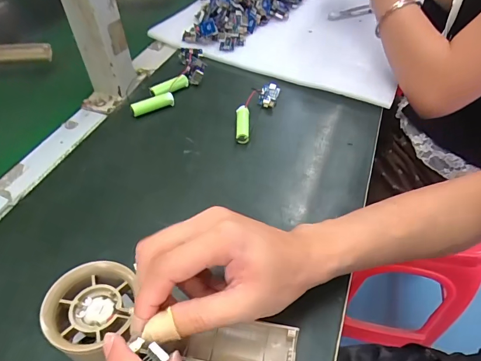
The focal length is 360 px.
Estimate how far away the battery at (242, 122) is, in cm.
40.8
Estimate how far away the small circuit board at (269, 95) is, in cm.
44.7
